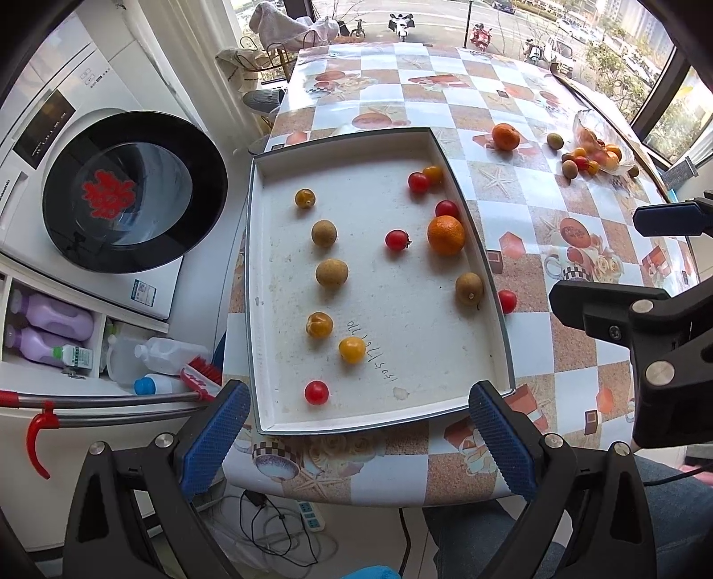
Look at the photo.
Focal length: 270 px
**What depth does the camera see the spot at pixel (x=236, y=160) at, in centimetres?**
about 103.6 cm

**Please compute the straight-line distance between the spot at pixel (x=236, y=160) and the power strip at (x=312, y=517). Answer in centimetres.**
about 142.5 cm

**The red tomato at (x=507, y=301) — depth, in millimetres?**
about 221 mm

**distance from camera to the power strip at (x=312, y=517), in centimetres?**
about 64.7 cm

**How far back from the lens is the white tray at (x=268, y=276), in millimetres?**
about 259 mm

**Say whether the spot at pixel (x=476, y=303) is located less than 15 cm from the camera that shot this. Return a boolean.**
false

